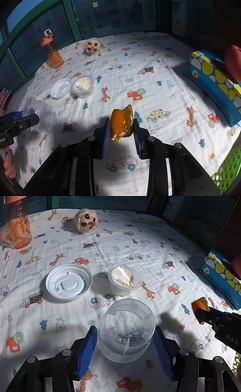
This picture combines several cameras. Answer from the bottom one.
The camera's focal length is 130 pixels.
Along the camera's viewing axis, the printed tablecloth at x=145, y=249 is 15.3 inches out.
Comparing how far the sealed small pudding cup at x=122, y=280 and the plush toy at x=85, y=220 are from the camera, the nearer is the sealed small pudding cup.
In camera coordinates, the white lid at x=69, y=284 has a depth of 9.4 inches.
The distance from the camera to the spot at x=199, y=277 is 14.3 inches.
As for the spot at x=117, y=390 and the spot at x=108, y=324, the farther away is the spot at x=117, y=390.
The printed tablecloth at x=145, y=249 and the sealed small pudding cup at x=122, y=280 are 7.8 inches apart.
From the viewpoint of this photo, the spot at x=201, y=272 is 14.9 inches away.
